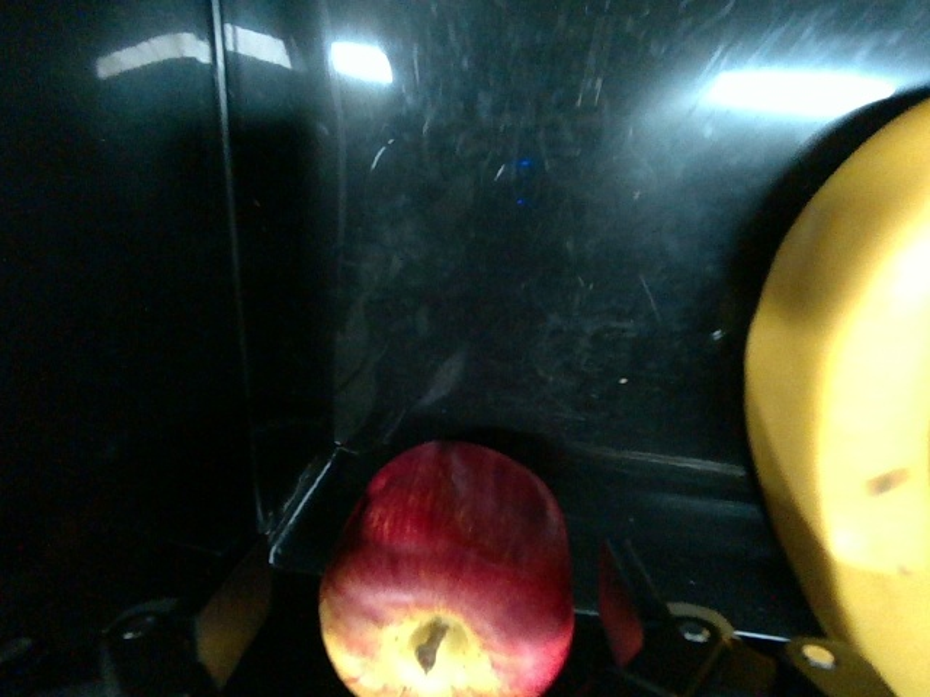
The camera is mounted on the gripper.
Query: If a printer prints this photo starting from its bottom edge, which of the banana or the apple gets printed first?
Result: The apple
Query: If this photo were rotated 90 degrees clockwise, would the banana end up nearer the top or bottom?
Result: Bottom
Query: Which side edge, left or right, could the banana reach only after the longer sideways trip?
Result: Left
